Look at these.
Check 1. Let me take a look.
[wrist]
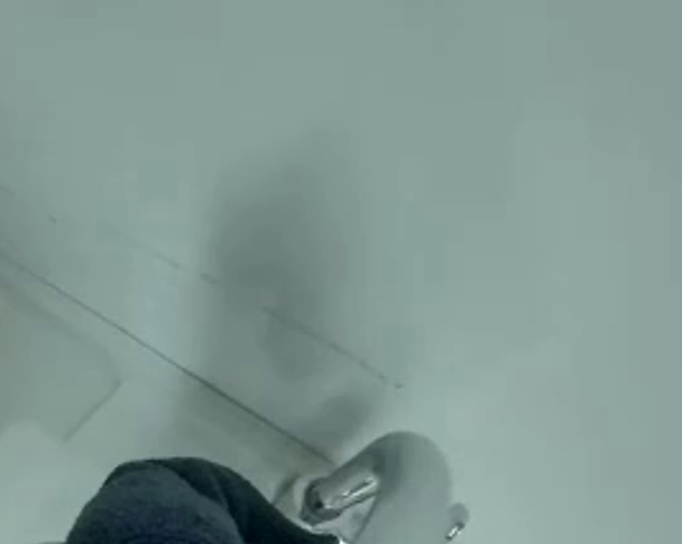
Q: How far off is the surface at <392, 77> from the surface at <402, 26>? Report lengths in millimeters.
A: 21 mm.
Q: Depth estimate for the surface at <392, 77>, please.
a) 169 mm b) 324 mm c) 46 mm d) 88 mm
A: a)
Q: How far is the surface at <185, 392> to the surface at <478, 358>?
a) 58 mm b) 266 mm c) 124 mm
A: b)
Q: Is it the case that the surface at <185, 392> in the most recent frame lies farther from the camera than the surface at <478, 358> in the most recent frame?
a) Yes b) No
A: a)
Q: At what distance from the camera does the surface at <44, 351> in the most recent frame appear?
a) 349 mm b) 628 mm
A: a)
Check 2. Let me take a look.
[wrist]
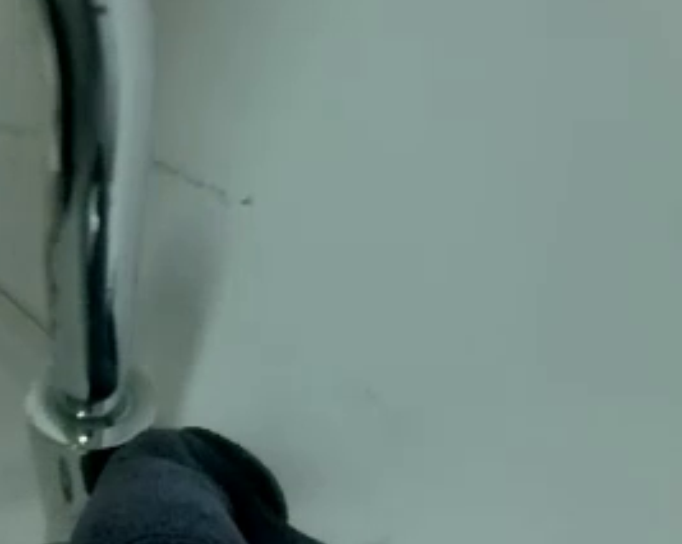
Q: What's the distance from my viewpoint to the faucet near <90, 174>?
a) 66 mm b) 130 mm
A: a)
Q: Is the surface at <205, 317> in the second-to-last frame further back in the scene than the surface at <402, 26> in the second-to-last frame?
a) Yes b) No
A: a)
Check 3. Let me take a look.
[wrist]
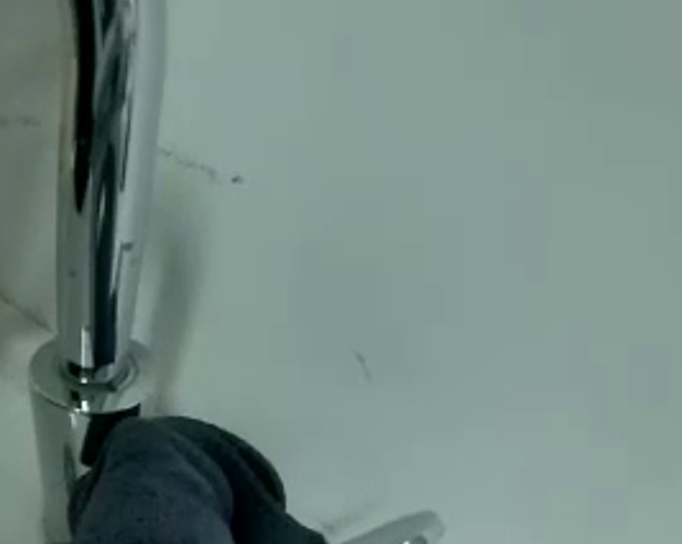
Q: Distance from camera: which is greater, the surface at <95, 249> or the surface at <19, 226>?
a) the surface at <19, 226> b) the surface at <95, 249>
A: a)
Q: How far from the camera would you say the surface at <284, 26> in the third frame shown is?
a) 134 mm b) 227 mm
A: a)
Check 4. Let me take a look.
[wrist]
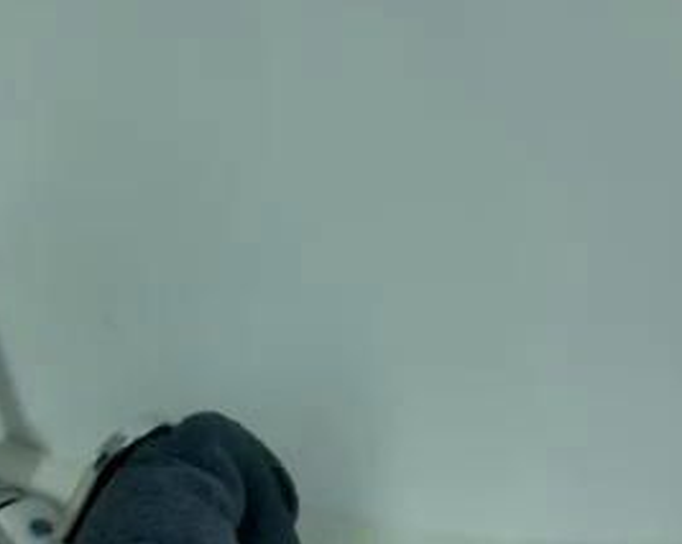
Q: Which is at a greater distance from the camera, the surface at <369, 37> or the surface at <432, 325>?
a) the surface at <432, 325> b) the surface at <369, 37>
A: a)
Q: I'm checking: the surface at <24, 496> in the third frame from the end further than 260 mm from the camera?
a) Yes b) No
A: b)
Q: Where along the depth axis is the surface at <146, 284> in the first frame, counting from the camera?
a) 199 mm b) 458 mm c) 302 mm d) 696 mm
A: c)
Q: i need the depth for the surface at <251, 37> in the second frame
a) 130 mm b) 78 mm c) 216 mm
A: a)
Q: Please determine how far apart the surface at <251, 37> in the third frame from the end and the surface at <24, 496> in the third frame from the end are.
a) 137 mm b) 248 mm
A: b)
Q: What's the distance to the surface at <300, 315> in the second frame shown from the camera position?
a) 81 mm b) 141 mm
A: b)
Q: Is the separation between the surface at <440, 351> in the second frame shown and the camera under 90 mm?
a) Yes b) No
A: b)
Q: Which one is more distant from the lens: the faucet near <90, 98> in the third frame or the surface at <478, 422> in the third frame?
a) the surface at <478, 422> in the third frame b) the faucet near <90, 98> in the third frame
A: a)
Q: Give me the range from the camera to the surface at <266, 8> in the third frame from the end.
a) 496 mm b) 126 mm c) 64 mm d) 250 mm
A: b)
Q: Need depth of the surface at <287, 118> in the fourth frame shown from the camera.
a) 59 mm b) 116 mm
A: b)
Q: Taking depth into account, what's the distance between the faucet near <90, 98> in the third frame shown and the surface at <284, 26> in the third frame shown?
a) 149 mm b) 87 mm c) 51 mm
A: b)
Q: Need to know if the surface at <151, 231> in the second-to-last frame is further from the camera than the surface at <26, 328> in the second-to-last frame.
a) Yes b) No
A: b)
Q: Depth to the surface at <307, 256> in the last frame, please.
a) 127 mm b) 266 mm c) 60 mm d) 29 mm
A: a)
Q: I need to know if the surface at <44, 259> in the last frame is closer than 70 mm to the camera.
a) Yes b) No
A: b)
